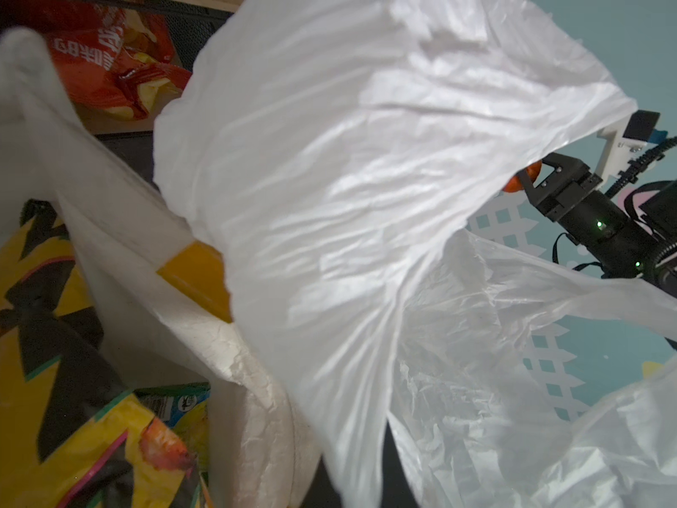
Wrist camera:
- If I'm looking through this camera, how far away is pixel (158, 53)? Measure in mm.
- 264 millimeters.
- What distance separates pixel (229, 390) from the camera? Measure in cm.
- Maybe 19.9 centimeters.
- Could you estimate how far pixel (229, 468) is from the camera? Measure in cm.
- Roughly 17.9 centimeters.
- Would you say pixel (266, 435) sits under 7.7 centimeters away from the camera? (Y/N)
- N
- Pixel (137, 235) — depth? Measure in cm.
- Approximately 11.2 centimeters.
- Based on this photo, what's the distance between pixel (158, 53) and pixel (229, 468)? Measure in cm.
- Best guess: 31.7 centimeters.
